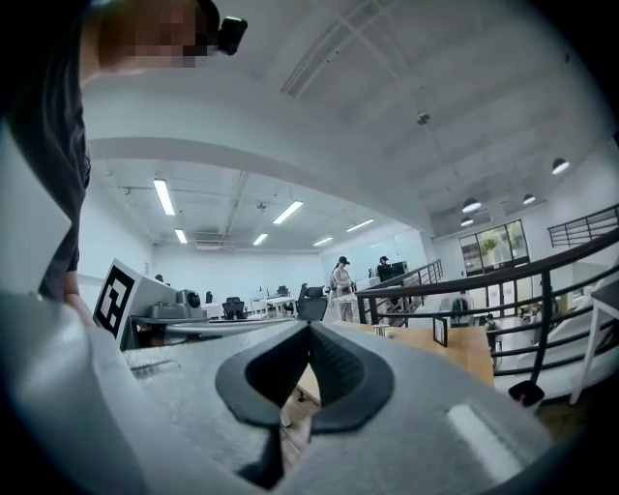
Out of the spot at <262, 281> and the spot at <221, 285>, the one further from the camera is the spot at <262, 281>.
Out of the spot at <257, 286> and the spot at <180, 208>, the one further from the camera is the spot at <257, 286>.
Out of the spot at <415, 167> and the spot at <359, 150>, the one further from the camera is the spot at <415, 167>.
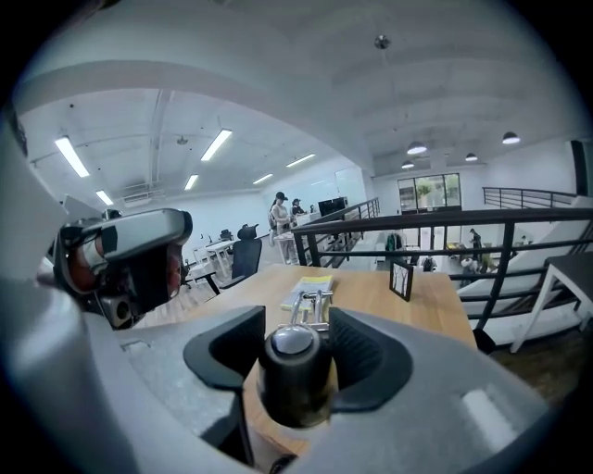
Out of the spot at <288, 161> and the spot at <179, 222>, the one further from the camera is the spot at <288, 161>.
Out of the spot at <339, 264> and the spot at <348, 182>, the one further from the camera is the spot at <348, 182>.
